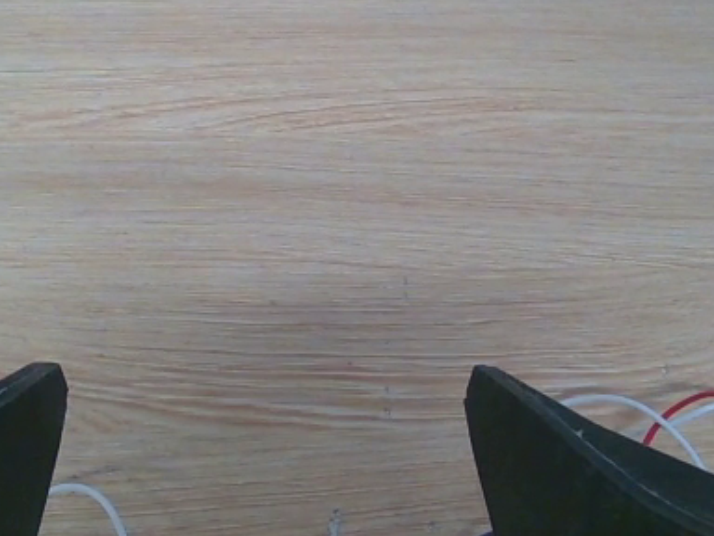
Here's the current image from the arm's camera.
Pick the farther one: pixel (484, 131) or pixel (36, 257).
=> pixel (484, 131)
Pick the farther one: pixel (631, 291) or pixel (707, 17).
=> pixel (707, 17)
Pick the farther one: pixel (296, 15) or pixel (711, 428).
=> pixel (296, 15)
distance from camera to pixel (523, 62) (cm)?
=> 32.7 centimetres
